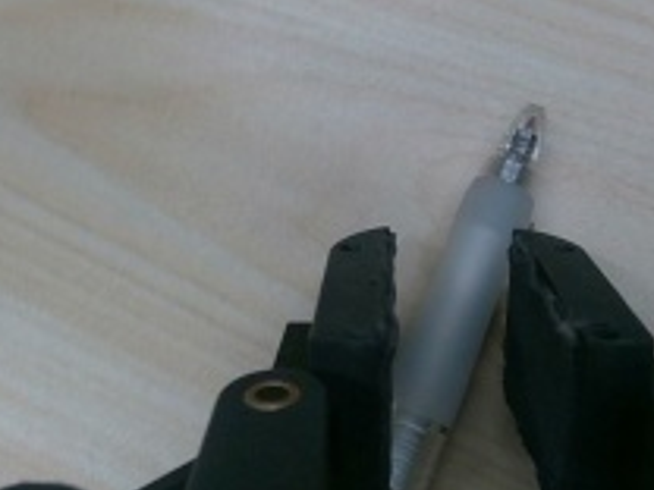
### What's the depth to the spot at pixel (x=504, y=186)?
About 0.112 meters.

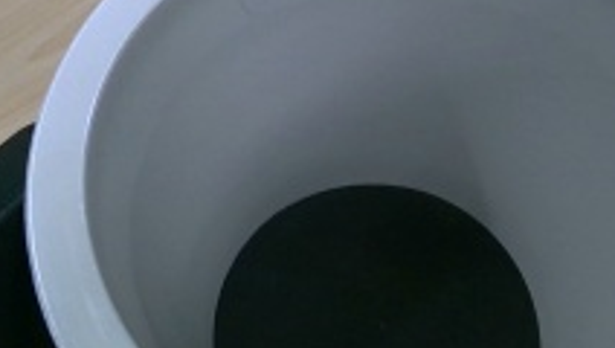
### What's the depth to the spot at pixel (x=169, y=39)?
About 0.083 meters.

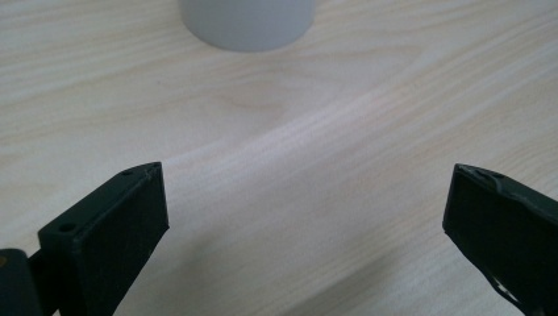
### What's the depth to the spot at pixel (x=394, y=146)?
About 0.137 meters.

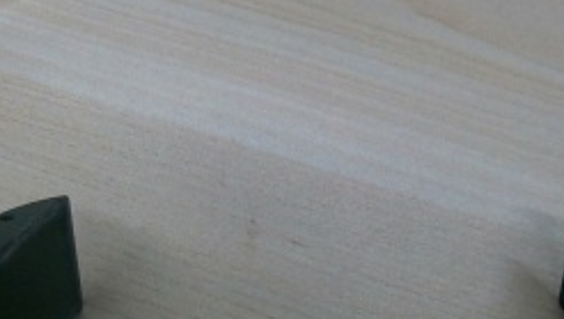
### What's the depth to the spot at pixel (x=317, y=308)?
About 0.095 meters.

